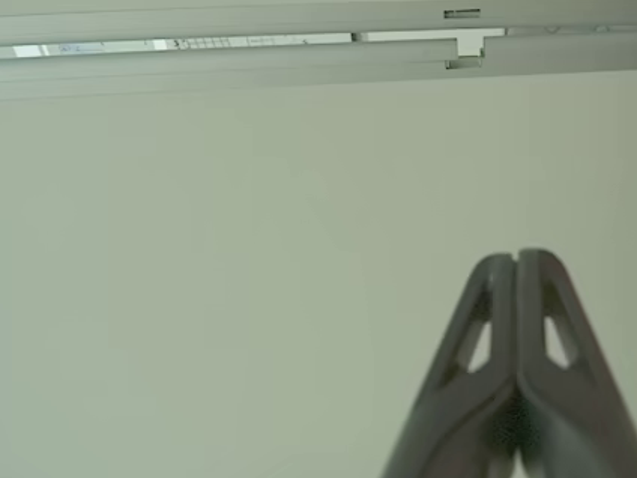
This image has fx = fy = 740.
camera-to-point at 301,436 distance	99.5 centimetres
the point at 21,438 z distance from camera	103.6 centimetres
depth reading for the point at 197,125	75.8 centimetres
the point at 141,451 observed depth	103.1 centimetres
